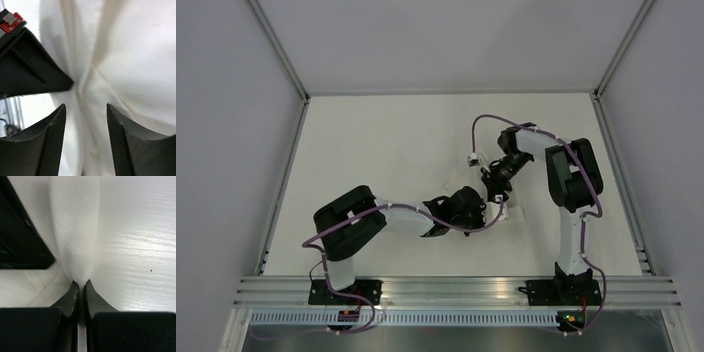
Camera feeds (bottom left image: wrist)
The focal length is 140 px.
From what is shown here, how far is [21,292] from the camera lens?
16.5 centimetres

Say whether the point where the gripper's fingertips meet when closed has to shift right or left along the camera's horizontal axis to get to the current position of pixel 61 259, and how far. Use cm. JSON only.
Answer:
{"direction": "left", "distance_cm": 2.0}

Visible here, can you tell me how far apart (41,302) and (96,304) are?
0.322 feet

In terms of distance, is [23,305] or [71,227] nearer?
[71,227]

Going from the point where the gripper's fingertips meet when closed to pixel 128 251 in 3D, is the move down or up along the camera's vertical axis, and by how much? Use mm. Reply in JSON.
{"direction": "up", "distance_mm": 32}

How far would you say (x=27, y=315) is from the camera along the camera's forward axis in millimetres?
33

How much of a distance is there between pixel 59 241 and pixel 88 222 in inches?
1.36

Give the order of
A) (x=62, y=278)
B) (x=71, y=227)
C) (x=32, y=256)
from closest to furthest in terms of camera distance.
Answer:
1. (x=32, y=256)
2. (x=71, y=227)
3. (x=62, y=278)

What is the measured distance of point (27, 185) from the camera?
0.533 feet

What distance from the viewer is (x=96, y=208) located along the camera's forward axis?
0.480ft

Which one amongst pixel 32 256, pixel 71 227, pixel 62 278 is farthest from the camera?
pixel 62 278

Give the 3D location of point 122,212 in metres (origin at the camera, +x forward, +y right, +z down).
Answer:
(0.150, 0.036, -0.053)

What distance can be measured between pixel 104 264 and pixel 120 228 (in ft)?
0.135

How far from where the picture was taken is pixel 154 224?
14.6 cm

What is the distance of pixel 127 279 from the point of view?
15.0 cm

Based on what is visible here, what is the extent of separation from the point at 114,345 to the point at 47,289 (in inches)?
5.55

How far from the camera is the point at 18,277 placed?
16.5cm

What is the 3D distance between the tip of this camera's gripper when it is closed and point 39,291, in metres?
0.052

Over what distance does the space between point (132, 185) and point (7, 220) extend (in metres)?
0.126

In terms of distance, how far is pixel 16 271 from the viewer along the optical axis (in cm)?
16.5

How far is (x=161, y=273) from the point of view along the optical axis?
146mm

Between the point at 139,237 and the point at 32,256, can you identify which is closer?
the point at 32,256

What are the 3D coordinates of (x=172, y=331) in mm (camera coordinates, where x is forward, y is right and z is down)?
(32, 19, 15)

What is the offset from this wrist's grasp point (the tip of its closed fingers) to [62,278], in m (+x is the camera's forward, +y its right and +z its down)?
(0.010, -0.022, -0.003)

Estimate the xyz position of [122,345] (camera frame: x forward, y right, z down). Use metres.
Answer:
(0.030, 0.007, 0.017)

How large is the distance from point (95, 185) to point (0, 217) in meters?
0.099

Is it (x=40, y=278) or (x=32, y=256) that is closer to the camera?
(x=32, y=256)
